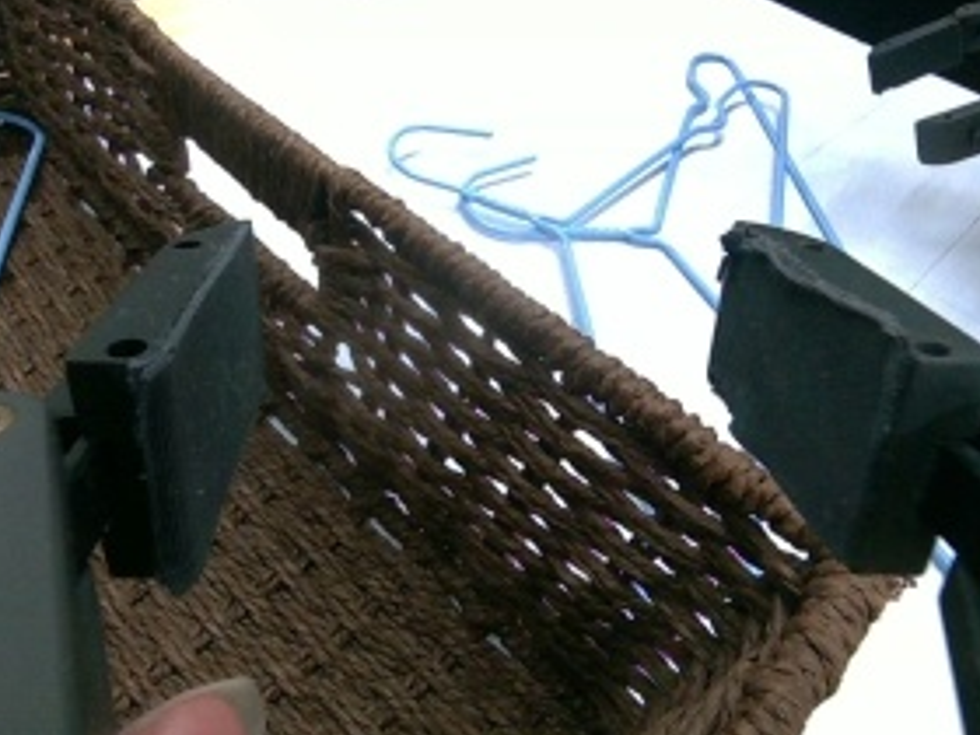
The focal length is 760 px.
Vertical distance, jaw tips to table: 0.16 metres
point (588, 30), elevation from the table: 0.00 metres
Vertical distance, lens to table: 0.23 metres
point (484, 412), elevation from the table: 0.08 metres
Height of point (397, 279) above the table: 0.10 metres
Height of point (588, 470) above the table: 0.09 metres
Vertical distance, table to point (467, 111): 0.00 metres
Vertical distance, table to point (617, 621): 0.06 metres
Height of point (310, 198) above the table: 0.10 metres
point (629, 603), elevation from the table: 0.07 metres
